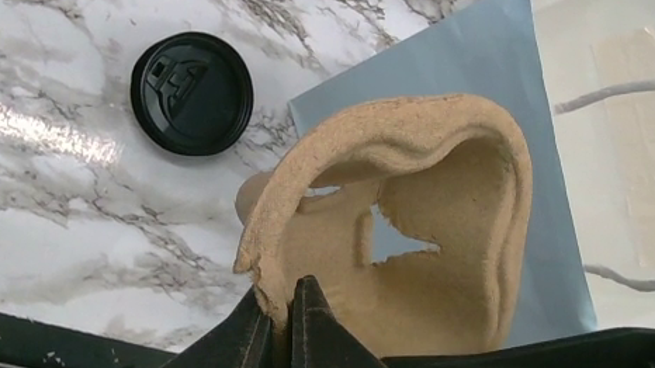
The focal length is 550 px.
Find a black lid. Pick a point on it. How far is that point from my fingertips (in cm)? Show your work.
Where the fingertips would meet: at (287, 282), depth ≈ 14.9 cm
Black lid: at (190, 87), depth ≈ 42.0 cm
Forward = object depth - fingertip depth = 42.0 - 14.9 = 27.1 cm
Right of the fingertips ≈ -8.6 cm
Down from the fingertips ≈ -11.5 cm
Straight-line distance = sqrt(forward^2 + right^2 + down^2) = sqrt(27.1^2 + (-8.6)^2 + (-11.5)^2) = 30.7 cm
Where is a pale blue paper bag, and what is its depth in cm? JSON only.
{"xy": [481, 51], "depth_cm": 28.1}
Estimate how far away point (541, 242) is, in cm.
27.4
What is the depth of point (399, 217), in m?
0.183
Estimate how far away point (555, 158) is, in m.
0.254
